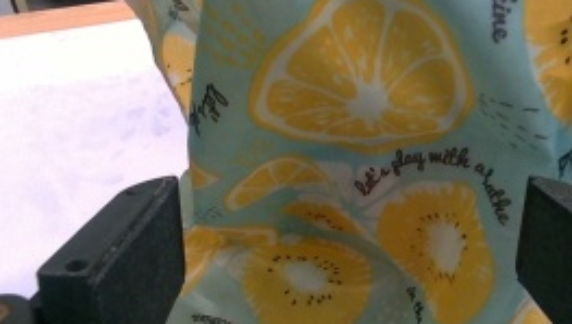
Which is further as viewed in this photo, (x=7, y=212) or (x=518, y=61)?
(x=7, y=212)

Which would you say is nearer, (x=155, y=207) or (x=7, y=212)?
(x=155, y=207)

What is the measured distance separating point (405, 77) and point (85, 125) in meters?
0.28

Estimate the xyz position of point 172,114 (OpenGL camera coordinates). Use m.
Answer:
(-0.083, 0.035, -0.353)

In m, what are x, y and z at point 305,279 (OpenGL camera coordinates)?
(0.007, -0.040, -0.161)

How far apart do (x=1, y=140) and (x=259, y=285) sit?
24.7 cm

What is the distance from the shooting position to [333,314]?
0.16m

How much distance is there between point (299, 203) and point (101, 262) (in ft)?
0.27

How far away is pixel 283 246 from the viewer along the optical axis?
161 millimetres

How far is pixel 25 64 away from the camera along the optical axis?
0.39m

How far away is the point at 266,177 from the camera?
141 mm

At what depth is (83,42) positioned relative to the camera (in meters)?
0.43

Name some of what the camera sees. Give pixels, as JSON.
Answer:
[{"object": "cloth", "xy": [364, 135]}]

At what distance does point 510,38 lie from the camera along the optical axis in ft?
0.35

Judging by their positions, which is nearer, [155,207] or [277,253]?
[155,207]

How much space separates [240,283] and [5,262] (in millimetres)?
154

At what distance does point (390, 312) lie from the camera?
157mm

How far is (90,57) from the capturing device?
0.41m
